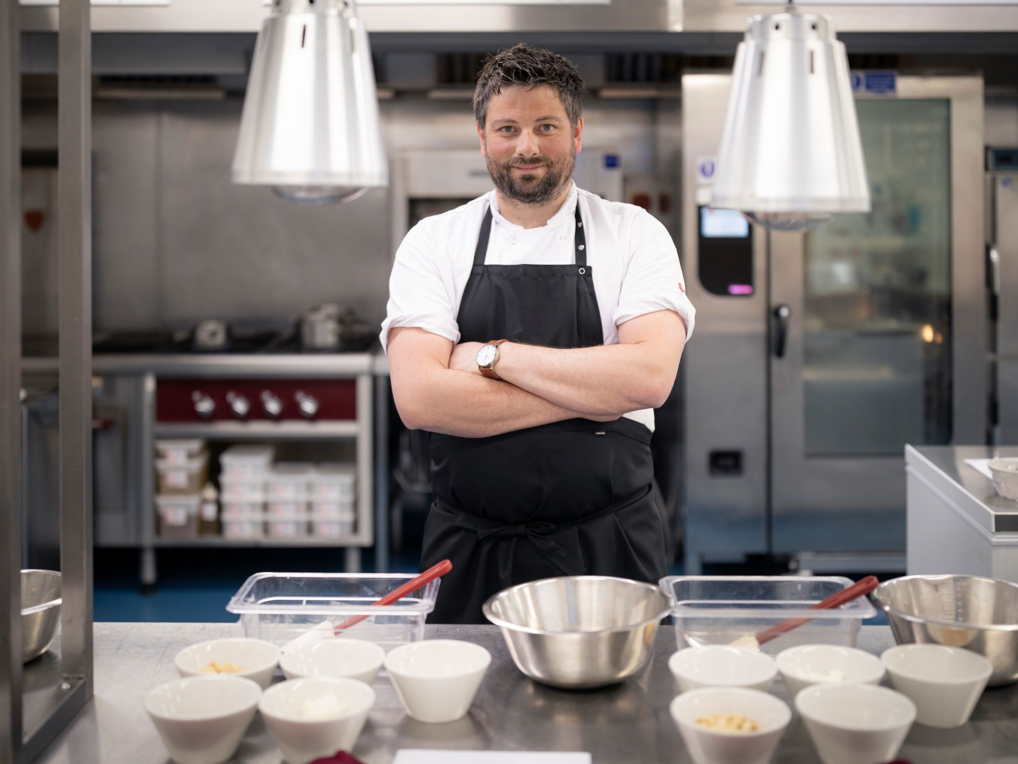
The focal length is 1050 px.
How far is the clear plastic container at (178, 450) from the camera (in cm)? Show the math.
Endpoints: (155, 452), (207, 451)
Real span ~ 20.9 cm
Apparent span = sqrt((207 - 155)**2 + (452 - 451)**2) = 52 px
Depth = focal length * real span / apparent span = 1050 * 20.9 / 52 = 422.0 cm
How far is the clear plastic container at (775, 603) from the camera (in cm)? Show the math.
Endpoints: (671, 611), (876, 612)
Real span ~ 27.4 cm
Apparent span = sqrt((876 - 671)**2 + (612 - 611)**2) = 205 px
Depth = focal length * real span / apparent span = 1050 * 27.4 / 205 = 140.3 cm
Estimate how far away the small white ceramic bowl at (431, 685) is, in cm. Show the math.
Endpoints: (384, 663), (490, 663)
Real span ~ 13.1 cm
Apparent span = 490 - 384 = 106 px
Depth = focal length * real span / apparent span = 1050 * 13.1 / 106 = 129.8 cm
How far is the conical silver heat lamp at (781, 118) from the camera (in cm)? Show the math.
Endpoints: (790, 5), (789, 230)
Real span ~ 27.0 cm
Apparent span = sqrt((790 - 789)**2 + (230 - 5)**2) = 225 px
Depth = focal length * real span / apparent span = 1050 * 27.0 / 225 = 126.0 cm
